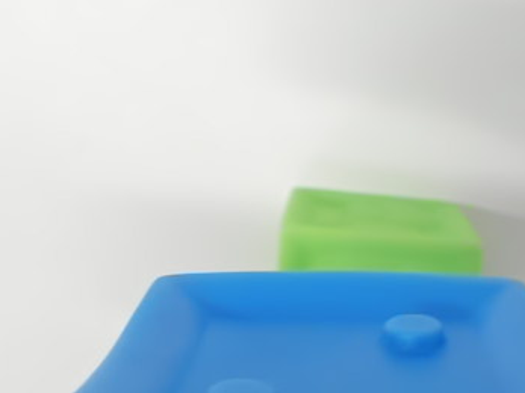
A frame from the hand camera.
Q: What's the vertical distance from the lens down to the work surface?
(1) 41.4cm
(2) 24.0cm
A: (2)
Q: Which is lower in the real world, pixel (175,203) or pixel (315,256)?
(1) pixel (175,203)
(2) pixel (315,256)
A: (1)
